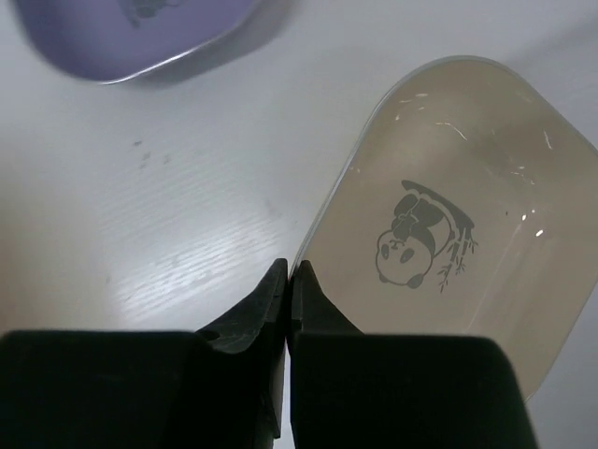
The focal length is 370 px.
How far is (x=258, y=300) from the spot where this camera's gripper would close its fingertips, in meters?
0.051

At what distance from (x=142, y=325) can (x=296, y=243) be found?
0.377 ft

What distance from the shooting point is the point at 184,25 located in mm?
223

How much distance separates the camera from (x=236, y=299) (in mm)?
233

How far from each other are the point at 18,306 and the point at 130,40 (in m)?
0.189

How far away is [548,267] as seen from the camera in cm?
20.8

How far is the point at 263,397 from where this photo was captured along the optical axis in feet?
0.180

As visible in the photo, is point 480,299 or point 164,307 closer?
point 480,299

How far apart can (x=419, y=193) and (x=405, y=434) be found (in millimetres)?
185

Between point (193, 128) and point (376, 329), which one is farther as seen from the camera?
point (193, 128)

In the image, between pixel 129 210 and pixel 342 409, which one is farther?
pixel 129 210

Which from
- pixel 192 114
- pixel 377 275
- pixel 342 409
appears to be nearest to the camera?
pixel 342 409

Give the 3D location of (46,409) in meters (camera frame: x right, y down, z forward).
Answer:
(-0.021, 0.015, 0.030)

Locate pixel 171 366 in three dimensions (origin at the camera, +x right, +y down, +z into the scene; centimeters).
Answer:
(-1.2, 1.3, 3.2)

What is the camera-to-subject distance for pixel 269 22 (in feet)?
0.722

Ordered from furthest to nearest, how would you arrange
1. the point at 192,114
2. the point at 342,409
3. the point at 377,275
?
the point at 192,114 > the point at 377,275 > the point at 342,409

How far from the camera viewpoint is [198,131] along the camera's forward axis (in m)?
0.228

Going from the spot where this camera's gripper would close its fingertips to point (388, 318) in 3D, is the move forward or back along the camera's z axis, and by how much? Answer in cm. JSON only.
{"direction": "forward", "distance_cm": 5.8}

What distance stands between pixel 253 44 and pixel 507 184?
6.70 inches

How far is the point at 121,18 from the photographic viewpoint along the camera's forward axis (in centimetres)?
22.5

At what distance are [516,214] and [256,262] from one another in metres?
0.155

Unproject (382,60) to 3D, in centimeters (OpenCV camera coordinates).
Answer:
(4.5, -9.6, 21.6)

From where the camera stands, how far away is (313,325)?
82 mm

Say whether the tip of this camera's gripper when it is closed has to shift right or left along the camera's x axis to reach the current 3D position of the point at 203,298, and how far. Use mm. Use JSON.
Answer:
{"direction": "left", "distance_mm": 61}

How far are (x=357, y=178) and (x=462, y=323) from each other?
0.103m

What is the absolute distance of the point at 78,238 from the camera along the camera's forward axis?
23.7 cm

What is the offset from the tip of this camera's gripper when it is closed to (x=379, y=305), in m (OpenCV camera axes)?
(0.047, 0.028, 0.057)
